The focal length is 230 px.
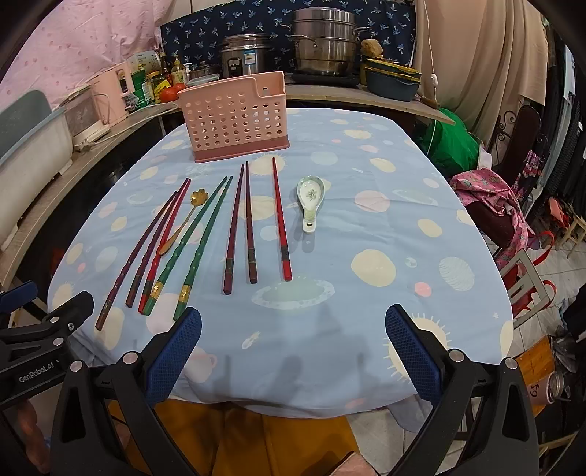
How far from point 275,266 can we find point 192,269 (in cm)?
8.9

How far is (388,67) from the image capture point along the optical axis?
22.22 inches

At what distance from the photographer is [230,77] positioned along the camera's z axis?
0.787 metres

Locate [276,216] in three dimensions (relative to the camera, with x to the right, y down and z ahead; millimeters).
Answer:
(-22, -36, 276)

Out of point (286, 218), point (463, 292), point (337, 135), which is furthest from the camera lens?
point (337, 135)

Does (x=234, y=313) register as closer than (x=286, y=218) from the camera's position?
Yes

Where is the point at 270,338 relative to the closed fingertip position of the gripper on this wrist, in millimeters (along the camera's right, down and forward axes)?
(-21, 41, 49)

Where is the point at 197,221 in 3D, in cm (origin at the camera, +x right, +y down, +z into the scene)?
(-12.6, -3.2, 27.6)

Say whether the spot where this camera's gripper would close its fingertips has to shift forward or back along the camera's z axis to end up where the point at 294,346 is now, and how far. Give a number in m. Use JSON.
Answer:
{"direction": "forward", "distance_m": 0.045}

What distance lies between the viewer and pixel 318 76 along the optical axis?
0.718 meters

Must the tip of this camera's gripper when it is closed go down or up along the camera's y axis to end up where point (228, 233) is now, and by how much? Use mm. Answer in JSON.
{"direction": "up", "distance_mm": 52}

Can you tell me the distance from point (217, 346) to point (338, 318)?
0.108m

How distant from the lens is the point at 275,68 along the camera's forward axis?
1.004 meters

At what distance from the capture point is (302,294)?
206 mm

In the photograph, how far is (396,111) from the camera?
66.5 centimetres

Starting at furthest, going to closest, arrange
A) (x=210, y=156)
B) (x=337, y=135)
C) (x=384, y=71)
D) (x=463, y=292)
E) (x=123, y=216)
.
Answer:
1. (x=384, y=71)
2. (x=337, y=135)
3. (x=210, y=156)
4. (x=123, y=216)
5. (x=463, y=292)

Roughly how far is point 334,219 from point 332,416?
21.2 cm

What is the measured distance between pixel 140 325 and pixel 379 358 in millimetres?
229

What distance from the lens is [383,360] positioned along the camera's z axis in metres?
0.161

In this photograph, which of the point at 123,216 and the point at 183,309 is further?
the point at 123,216

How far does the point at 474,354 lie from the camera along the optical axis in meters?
0.148

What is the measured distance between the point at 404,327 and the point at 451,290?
0.529 ft

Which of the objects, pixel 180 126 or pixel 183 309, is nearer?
pixel 183 309

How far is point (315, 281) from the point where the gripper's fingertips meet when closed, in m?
0.087

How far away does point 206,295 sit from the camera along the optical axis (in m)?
0.207

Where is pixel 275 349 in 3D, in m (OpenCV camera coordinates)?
(-0.015, 0.085, 0.173)

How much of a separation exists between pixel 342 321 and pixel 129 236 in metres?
0.303
